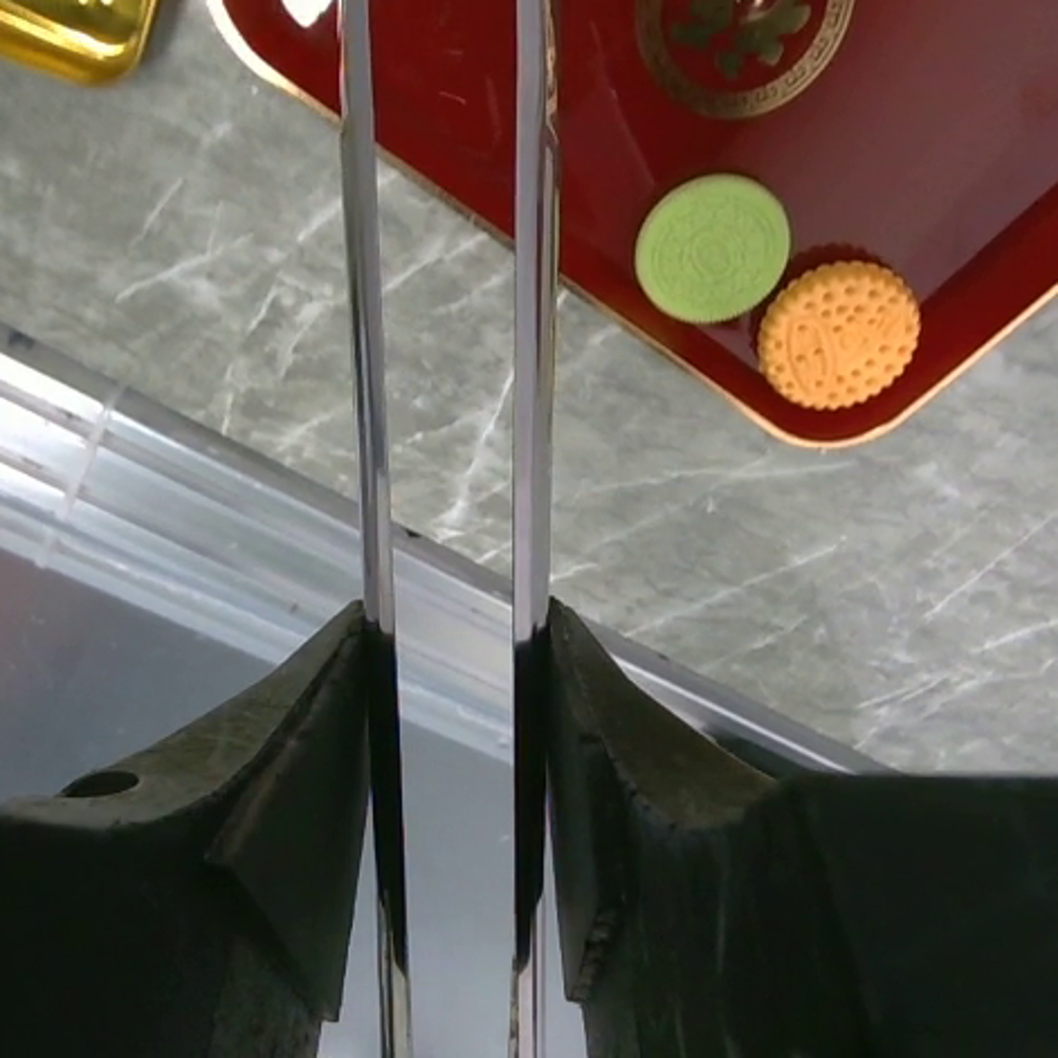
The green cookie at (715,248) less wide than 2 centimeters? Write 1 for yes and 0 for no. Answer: 0
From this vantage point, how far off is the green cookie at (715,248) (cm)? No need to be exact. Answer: about 26 centimeters
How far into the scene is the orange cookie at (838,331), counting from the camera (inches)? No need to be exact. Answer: about 11 inches
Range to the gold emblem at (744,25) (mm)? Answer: about 227 millimeters
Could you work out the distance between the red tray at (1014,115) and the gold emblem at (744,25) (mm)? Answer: about 80 millimeters
